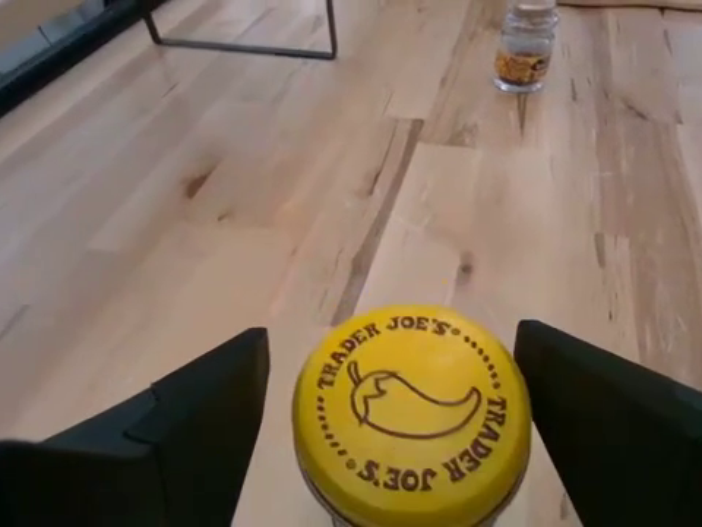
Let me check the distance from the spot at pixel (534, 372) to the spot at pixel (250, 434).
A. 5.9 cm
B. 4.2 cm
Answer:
A
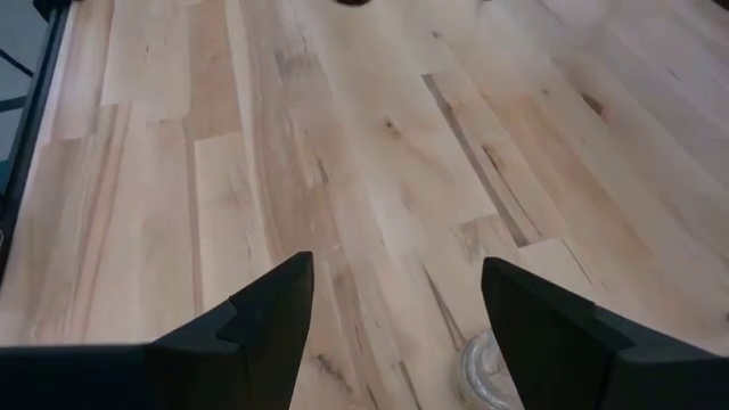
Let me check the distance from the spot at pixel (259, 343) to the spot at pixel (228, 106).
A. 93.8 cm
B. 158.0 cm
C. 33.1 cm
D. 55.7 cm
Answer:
C
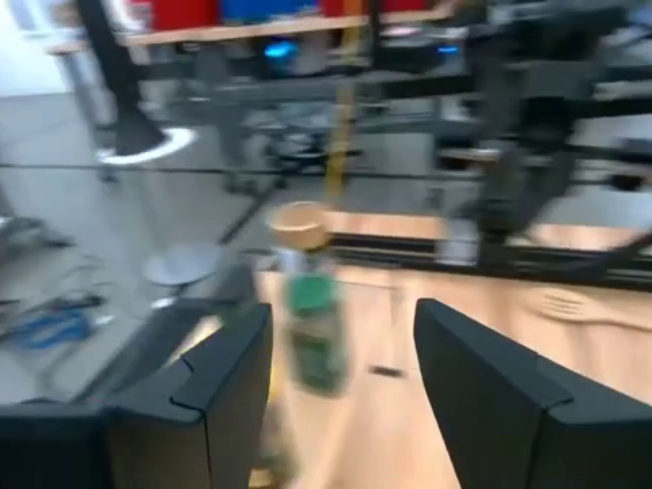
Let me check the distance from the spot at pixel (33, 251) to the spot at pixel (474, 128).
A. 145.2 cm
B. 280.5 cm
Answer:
B
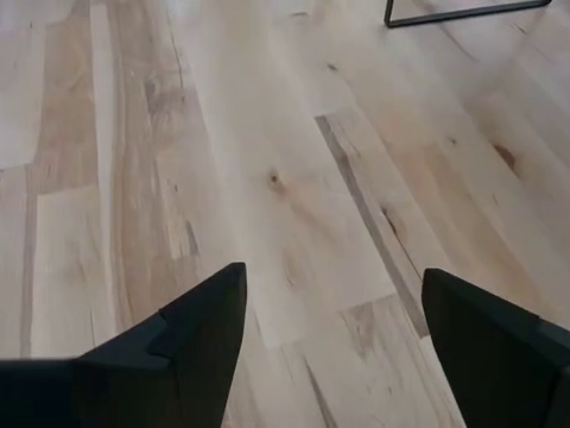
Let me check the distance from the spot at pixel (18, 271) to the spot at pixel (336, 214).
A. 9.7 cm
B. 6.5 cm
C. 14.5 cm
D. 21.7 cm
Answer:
D
